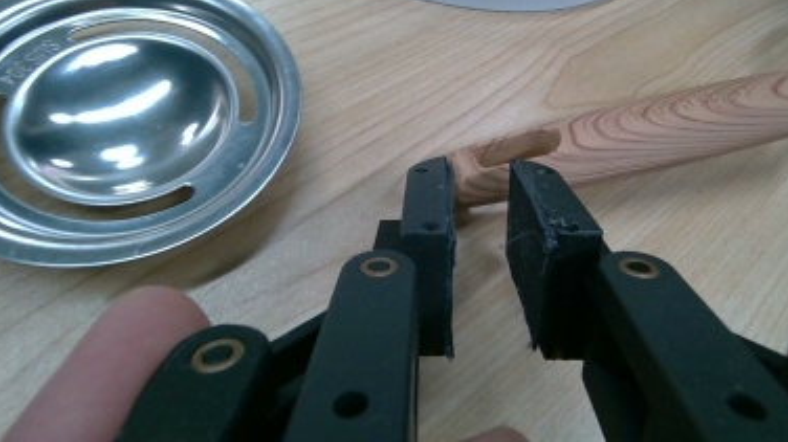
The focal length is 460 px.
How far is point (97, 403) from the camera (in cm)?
4.9
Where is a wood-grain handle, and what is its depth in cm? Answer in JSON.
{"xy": [650, 133], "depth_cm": 11.2}
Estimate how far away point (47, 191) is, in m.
0.09
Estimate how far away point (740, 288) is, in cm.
12.4
